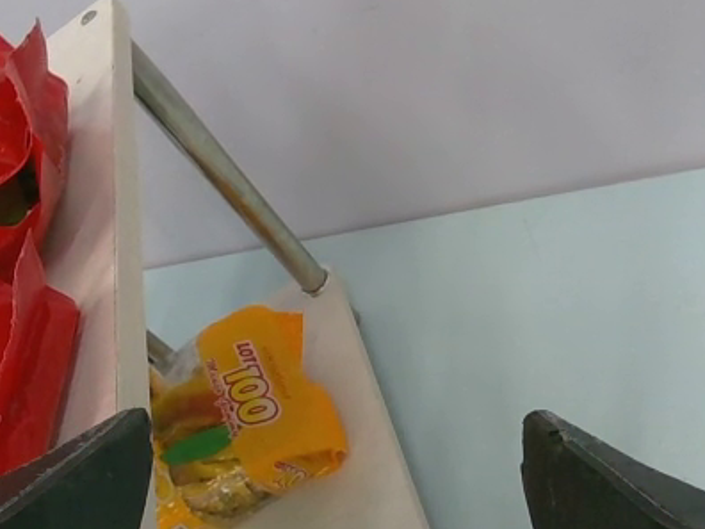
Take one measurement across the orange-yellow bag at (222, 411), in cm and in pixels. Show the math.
Real size ≈ 14.3 cm
Edge pixels: (197, 339), (258, 508)
Size in the image = sqrt((258 - 197)^2 + (508 - 339)^2) = 180 px
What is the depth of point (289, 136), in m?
0.64
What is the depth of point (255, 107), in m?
0.62
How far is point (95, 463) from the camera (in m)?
0.12
